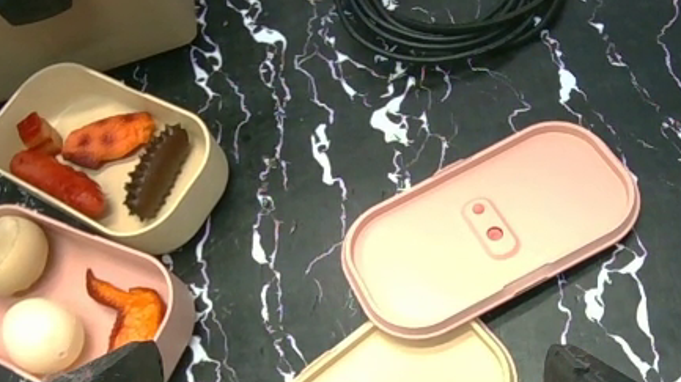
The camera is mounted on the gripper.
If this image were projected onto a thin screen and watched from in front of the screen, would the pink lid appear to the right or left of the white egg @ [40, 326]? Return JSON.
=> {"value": "right"}
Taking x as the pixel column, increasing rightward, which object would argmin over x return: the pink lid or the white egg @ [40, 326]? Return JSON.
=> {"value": "the white egg"}
